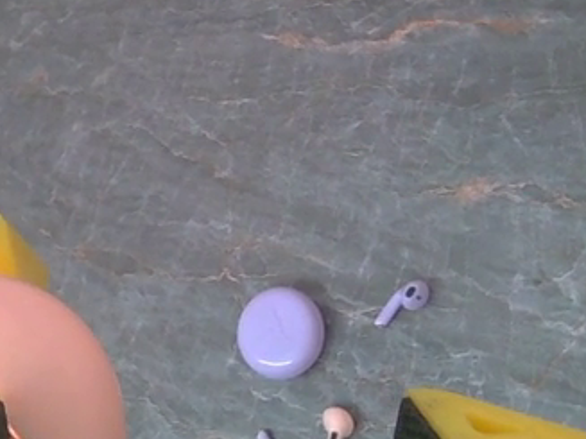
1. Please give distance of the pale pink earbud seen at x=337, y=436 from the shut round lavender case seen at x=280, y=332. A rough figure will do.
59 millimeters
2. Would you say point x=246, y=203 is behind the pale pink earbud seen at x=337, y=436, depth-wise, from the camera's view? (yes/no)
Yes
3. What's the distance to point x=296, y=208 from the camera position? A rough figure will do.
427 millimeters
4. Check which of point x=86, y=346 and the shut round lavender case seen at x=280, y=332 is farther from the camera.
The shut round lavender case seen at x=280, y=332
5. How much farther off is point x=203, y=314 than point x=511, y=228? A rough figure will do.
61 millimeters
